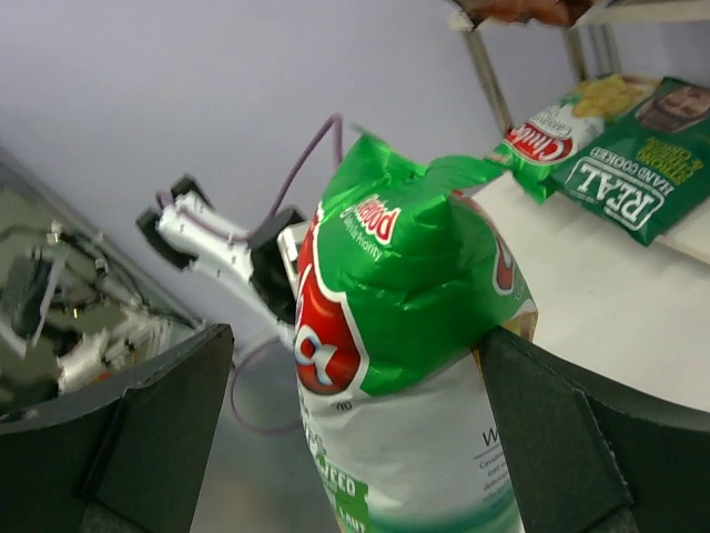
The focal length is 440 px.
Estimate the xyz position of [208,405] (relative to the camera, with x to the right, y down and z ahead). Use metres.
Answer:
(-0.043, 0.038, 0.123)

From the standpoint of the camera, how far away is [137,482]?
8.5cm

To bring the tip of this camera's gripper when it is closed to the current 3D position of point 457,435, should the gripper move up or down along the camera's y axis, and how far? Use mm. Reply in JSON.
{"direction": "down", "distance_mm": 38}

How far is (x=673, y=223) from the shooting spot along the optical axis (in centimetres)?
52.0

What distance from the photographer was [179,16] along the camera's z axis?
26.52 inches

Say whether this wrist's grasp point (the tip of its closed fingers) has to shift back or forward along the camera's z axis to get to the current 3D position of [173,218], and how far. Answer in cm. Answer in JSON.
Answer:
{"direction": "forward", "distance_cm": 38.4}

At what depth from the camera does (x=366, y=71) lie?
0.782 meters

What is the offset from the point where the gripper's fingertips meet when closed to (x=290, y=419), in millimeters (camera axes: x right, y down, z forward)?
(-117, 235, 597)

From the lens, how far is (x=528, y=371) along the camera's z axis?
10.4 cm

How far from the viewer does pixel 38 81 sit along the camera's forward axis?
666mm

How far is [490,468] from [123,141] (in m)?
0.791

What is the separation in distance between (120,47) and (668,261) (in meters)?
0.861

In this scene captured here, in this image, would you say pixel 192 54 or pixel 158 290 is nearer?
pixel 192 54

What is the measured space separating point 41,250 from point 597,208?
3.037 feet

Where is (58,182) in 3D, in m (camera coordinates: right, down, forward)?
(-0.519, -0.153, 0.740)

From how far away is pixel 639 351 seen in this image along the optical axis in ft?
1.680

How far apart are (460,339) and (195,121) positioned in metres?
0.750

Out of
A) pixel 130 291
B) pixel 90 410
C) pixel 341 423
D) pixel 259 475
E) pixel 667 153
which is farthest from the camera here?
pixel 130 291

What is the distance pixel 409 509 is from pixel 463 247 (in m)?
0.106

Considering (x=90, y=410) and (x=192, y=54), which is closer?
(x=90, y=410)

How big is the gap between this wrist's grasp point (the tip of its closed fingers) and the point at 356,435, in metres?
0.038

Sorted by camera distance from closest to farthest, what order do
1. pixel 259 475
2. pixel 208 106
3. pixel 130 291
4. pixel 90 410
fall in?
pixel 90 410 < pixel 259 475 < pixel 208 106 < pixel 130 291

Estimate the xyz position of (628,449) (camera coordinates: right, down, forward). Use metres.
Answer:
(0.042, 0.028, 0.067)

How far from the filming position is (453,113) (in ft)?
2.827

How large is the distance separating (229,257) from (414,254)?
16.30 inches

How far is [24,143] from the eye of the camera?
70.1cm
